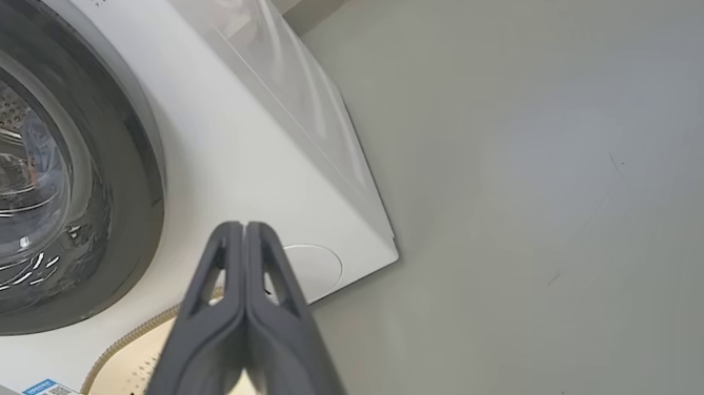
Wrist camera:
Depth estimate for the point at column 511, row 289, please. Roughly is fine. 554 millimeters
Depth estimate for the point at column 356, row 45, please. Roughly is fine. 1045 millimeters
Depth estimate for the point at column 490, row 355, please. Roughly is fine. 523 millimeters
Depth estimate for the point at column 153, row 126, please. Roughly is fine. 421 millimeters
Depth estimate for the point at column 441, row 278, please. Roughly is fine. 604 millimeters
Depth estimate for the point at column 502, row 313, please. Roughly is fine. 543 millimeters
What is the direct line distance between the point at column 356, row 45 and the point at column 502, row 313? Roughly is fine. 660 millimeters
